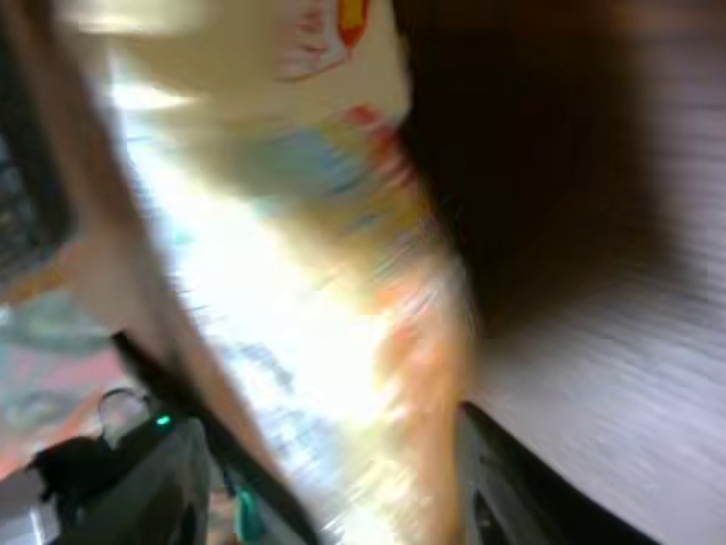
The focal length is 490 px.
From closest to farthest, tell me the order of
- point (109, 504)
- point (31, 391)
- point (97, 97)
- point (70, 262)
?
point (109, 504)
point (97, 97)
point (70, 262)
point (31, 391)

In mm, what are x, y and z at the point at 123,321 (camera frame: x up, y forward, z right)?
(-66, 633, -323)

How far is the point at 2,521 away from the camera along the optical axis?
16.30 inches

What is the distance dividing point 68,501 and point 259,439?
0.671 ft

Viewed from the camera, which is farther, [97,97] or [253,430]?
[253,430]

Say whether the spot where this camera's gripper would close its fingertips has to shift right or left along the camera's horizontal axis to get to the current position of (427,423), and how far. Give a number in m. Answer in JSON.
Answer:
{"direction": "right", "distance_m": 0.026}

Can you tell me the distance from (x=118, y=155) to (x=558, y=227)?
13.42 inches

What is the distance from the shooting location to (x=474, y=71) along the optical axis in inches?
5.55

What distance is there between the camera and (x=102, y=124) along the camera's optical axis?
364mm

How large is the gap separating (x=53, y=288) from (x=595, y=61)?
108.5cm

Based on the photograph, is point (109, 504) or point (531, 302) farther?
point (531, 302)

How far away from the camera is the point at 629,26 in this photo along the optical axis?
0.368 feet

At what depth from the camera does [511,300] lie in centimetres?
16.8

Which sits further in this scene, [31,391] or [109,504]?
[31,391]

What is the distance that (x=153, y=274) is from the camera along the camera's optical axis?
1.437ft

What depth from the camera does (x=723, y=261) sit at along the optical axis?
12.1cm

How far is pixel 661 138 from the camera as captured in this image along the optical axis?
118 millimetres

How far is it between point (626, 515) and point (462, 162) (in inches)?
5.20

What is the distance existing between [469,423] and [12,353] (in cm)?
112.4

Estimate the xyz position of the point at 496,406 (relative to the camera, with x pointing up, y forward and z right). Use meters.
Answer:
(-0.052, 0.196, 0.051)

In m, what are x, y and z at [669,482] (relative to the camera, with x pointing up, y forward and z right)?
(-0.064, 0.158, 0.093)

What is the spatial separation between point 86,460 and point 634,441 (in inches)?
20.64

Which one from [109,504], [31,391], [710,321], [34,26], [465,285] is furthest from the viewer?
[31,391]

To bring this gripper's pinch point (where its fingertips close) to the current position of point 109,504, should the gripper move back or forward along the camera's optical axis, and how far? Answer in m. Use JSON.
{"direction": "back", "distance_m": 0.036}

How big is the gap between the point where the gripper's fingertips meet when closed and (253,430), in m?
0.36

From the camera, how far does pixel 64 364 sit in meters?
1.02

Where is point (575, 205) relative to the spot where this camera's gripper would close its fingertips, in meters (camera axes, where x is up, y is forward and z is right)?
(0.053, 0.044, 0.067)
